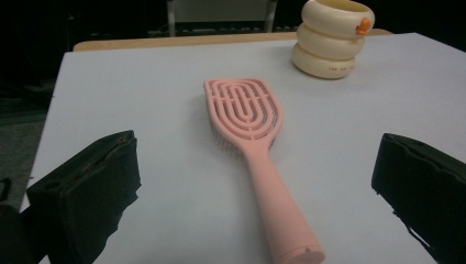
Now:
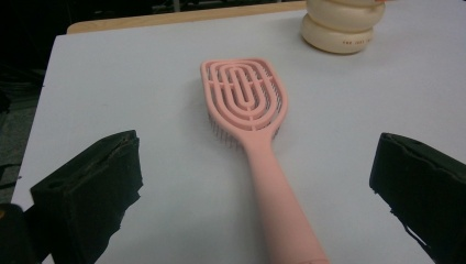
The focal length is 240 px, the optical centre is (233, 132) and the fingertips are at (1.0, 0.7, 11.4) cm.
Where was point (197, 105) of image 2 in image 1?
[198, 118]
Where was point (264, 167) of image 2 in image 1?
[263, 171]
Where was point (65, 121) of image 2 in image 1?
[74, 129]
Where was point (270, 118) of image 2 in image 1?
[267, 129]
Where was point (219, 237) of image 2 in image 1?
[220, 234]
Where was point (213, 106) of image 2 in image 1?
[217, 117]
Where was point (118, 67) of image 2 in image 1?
[124, 83]
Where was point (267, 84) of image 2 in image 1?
[264, 100]
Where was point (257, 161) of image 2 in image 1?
[256, 166]
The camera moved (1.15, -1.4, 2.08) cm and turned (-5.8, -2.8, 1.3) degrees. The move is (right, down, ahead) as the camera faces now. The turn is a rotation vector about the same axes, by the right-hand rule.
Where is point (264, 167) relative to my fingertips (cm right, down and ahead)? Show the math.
In image 1: (263, 171)
Lens distortion: small
With the camera's turn undone = (263, 171) rotated by (5.8, 2.8, -1.3) degrees = (275, 146)
Parallax in y = 146 - 167 = -21 px
Pixels from centre = 146 - 132 = 14 px
Depth = (focal length * move down - pixels from centre * move ahead) / parallax = (240 * (-1.4) - 14 * 2.08) / (-21) = (-336 - 29.12) / (-21) = -365.12 / (-21) = 17.4 cm
Right of the camera = (x - centre x) * depth / focal length = (264 - 233) * 17.4 / 240 = 2.2 cm
Down from the camera = (y - centre y) * depth / focal length = (167 - 132) * 17.4 / 240 = 2.5 cm
From the fingertips = (right, down, depth) - fingertips = (2.2, 2.5, 17.4) - (1.0, 0.7, 11.4) = (1.2, 1.8, 6.0) cm
Would the fingertips close on that exact spot? no
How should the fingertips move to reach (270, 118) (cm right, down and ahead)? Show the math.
In image 1: (267, 129)
Lens distortion: small
With the camera's turn undone = (267, 129) rotated by (5.8, 2.8, -1.3) degrees = (279, 104)
Parallax in y = 104 - 118 = -14 px
Pixels from centre = 104 - 132 = -28 px
Depth = (focal length * move down - pixels from centre * move ahead) / parallax = (240 * (-1.4) - (-28) * 2.08) / (-14) = (-336 - (-58.24)) / (-14) = -277.76 / (-14) = 19.8 cm
Right of the camera = (x - centre x) * depth / focal length = (270 - 233) * 19.8 / 240 = 3.1 cm
Down from the camera = (y - centre y) * depth / focal length = (118 - 132) * 19.8 / 240 = -1.2 cm
From the fingertips = (right, down, depth) - fingertips = (3.1, -1.2, 19.8) - (1.0, 0.7, 11.4) = (2.1, -1.9, 8.4) cm
Would the fingertips close on that exact spot? no
